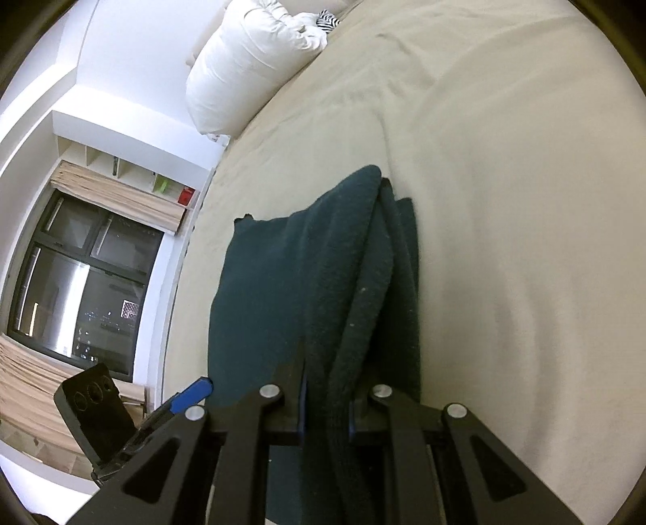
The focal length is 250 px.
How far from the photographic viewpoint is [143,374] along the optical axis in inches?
69.62

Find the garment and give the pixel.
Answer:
[343, 291]

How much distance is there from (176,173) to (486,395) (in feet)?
7.45

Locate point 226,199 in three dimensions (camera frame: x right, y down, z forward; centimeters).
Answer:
(-27.9, -22.8, 64.8)

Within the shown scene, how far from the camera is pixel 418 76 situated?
20.9 cm

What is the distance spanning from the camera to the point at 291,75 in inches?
28.33

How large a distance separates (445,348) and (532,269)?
6.8 centimetres

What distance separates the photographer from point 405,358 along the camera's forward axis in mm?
119

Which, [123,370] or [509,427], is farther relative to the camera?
[123,370]

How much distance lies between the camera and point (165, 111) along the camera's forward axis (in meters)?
1.42

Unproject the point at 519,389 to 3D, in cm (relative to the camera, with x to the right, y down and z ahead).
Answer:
(9.9, 5.6, 8.8)

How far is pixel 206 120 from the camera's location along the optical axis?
85.2 centimetres

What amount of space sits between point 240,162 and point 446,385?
2.640 ft

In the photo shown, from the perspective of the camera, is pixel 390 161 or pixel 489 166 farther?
pixel 390 161

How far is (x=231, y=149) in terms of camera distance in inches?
38.21

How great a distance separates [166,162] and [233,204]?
64.48 inches

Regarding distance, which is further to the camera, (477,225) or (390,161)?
(390,161)

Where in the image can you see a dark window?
[81,282]

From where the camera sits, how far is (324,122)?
34.4 cm
